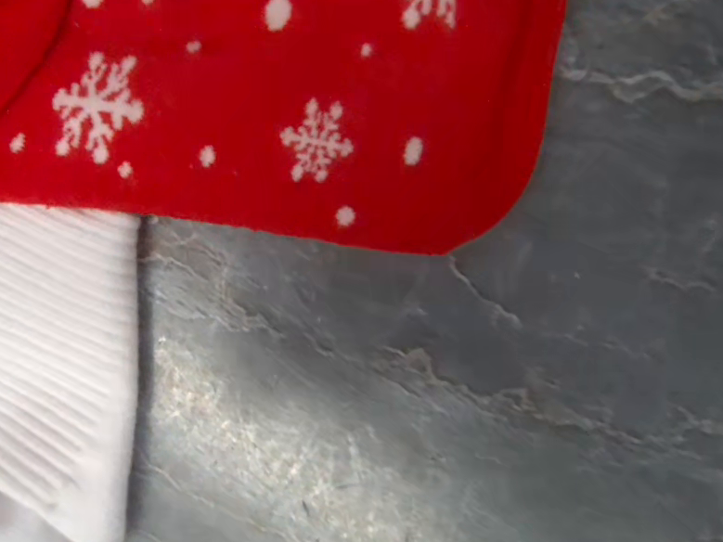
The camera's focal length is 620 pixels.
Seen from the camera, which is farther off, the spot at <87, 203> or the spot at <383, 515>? the spot at <383, 515>
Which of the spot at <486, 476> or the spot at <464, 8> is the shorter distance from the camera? the spot at <464, 8>
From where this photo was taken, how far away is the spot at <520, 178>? 13.9cm
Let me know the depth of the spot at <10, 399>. 13.7cm
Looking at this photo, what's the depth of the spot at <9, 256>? 13.3cm
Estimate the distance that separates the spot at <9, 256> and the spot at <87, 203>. 2.4cm
